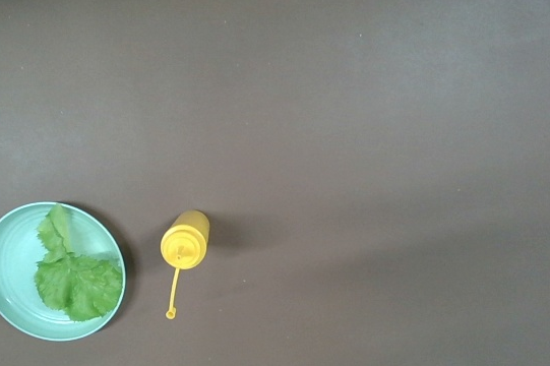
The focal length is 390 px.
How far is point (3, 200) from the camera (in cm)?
54.3
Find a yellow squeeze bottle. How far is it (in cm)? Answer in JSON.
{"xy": [185, 242], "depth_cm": 40.3}
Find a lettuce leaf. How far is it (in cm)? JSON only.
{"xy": [76, 285], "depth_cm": 55.0}
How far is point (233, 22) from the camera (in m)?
0.494
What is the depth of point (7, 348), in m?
0.590
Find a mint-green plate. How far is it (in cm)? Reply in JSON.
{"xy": [13, 250], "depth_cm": 55.0}
